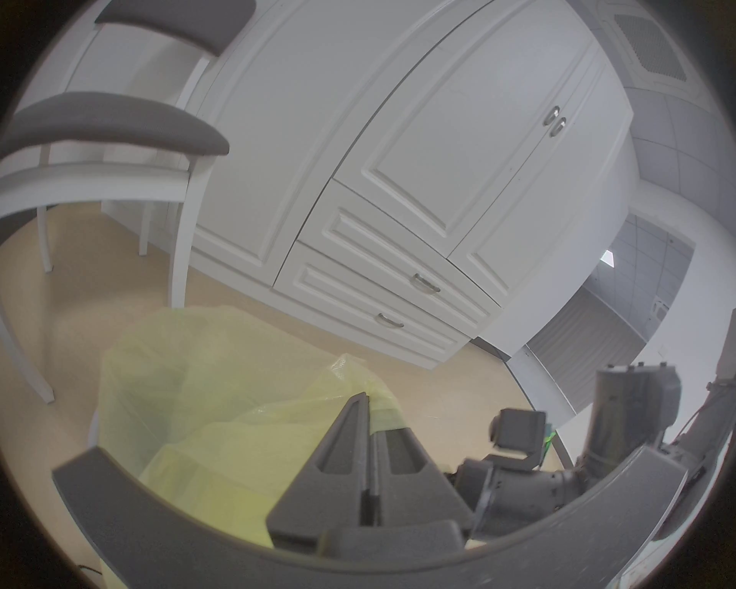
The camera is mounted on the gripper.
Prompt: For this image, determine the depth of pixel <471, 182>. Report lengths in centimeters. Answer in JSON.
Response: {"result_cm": 45.6}

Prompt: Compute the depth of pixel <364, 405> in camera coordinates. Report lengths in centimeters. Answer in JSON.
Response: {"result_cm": 7.9}

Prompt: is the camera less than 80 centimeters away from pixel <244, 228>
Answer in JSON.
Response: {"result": true}

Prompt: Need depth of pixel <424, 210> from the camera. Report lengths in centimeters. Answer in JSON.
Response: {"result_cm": 49.5}

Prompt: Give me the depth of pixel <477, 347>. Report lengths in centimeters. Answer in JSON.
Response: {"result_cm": 174.6}

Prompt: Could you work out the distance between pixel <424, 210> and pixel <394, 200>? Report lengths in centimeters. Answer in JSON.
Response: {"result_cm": 8.8}

